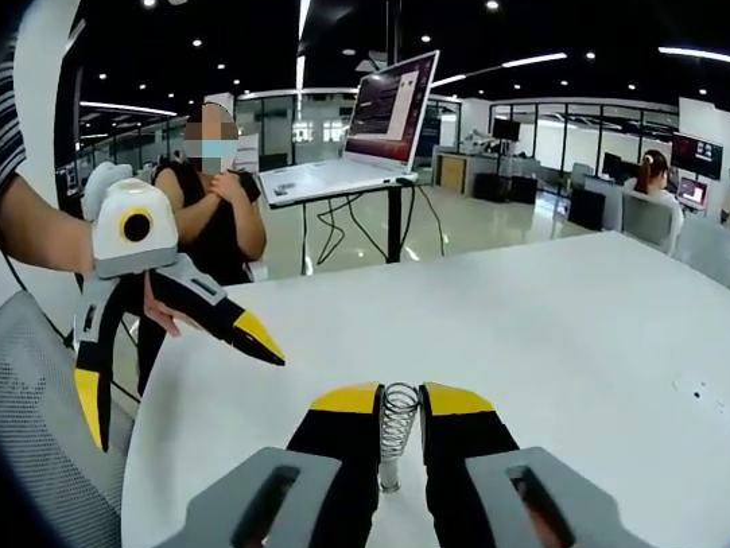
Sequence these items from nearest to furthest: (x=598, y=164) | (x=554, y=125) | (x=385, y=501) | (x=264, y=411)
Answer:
1. (x=385, y=501)
2. (x=264, y=411)
3. (x=598, y=164)
4. (x=554, y=125)

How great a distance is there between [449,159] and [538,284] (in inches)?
186.29

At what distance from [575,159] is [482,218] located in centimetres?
267.4

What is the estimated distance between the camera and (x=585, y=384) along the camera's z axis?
23.0 cm

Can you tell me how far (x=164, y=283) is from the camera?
6.52 inches

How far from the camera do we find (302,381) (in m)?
0.275

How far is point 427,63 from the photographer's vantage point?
16.79 inches

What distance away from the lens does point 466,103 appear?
4.800 m

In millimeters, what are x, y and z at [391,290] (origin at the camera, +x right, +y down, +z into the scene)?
(42, 25, 453)

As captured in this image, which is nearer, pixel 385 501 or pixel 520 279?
pixel 385 501

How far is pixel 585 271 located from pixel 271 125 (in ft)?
18.784

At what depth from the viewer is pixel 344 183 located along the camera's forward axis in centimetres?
48.0

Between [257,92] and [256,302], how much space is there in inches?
232.18

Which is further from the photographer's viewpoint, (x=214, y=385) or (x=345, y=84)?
(x=345, y=84)

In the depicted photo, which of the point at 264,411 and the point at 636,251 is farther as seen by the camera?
the point at 636,251

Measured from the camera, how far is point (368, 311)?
39.8cm

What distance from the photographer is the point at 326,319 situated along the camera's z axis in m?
0.383

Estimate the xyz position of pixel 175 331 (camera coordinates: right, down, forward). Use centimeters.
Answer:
(-18.0, 5.4, 22.4)

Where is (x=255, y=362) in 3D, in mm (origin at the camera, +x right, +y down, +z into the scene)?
(-127, 101, 299)

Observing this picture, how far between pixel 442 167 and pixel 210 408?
16.819 feet

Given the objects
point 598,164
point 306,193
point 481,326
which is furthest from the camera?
point 598,164

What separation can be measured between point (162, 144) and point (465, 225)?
574.0 centimetres

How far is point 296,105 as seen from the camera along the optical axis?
4.791 meters
